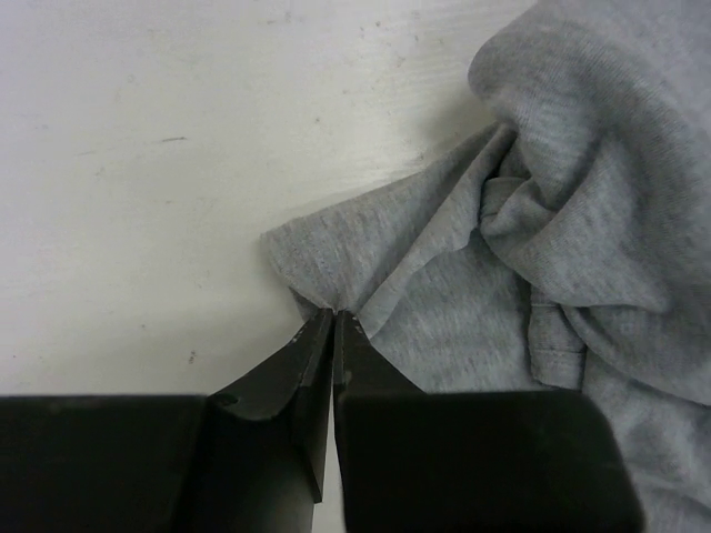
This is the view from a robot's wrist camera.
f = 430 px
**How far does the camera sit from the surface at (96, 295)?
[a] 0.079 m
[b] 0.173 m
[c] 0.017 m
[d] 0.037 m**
b

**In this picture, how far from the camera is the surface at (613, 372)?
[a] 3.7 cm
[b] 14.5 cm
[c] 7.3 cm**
b

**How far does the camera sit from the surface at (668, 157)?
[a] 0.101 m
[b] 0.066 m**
a

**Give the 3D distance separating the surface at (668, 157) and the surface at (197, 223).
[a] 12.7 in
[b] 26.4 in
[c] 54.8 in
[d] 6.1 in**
d

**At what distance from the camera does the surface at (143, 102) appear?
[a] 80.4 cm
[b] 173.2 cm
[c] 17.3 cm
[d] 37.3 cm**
c

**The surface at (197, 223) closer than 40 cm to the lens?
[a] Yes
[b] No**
a

